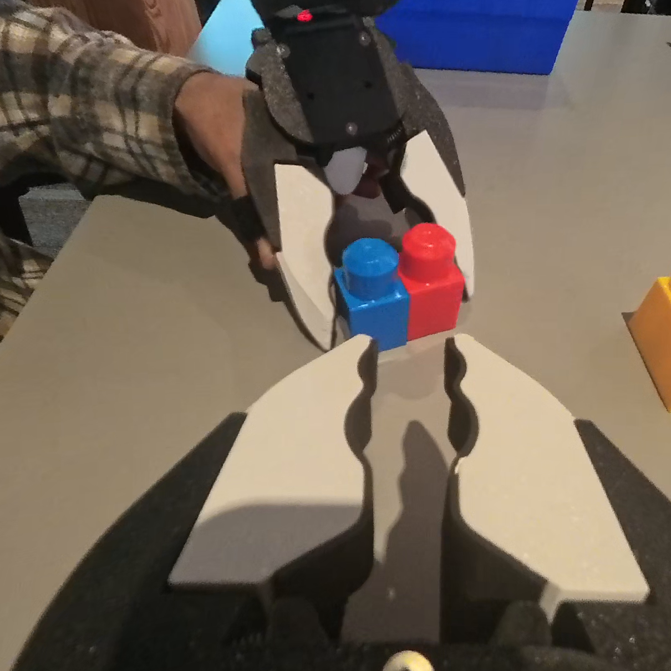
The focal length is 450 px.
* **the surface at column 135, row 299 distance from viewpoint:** 0.29 meters
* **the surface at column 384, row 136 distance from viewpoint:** 0.24 meters
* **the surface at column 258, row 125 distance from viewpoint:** 0.23 meters
